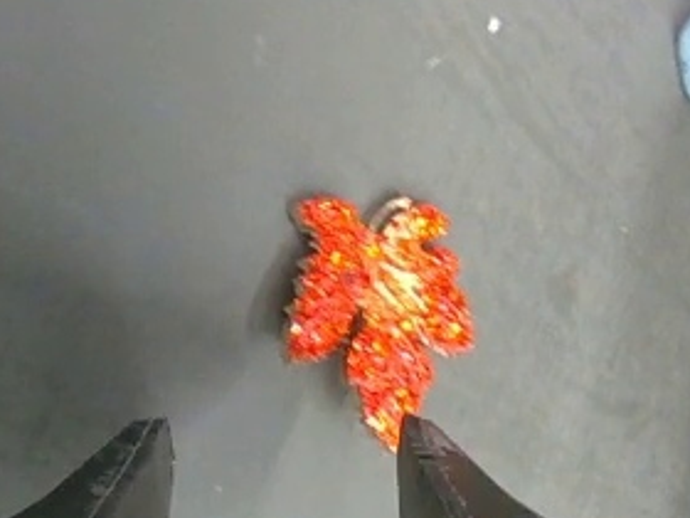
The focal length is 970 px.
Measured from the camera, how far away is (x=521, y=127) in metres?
0.206

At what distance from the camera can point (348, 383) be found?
0.596 feet

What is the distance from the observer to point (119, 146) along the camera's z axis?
0.472 ft

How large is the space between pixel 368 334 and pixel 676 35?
12.0cm

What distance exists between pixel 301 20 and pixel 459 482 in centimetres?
8.6

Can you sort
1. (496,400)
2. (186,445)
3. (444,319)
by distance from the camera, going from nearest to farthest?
(186,445)
(444,319)
(496,400)

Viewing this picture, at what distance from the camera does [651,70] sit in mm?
235

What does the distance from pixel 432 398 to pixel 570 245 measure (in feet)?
0.170

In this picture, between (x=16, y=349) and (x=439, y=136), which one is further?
(x=439, y=136)

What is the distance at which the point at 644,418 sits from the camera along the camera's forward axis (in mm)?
255

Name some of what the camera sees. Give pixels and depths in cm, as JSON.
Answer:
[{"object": "glittery orange leaf", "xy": [383, 299], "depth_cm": 17.5}]

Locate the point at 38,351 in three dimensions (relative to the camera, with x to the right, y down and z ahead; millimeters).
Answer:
(-45, 14, 139)

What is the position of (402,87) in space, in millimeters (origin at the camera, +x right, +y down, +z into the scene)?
(10, -31, 182)

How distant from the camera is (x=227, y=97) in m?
0.156

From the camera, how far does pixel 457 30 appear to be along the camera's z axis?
18.9 cm

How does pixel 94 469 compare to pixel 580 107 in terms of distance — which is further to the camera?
pixel 580 107

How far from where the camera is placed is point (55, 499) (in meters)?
0.105

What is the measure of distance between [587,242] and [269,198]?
3.67 inches
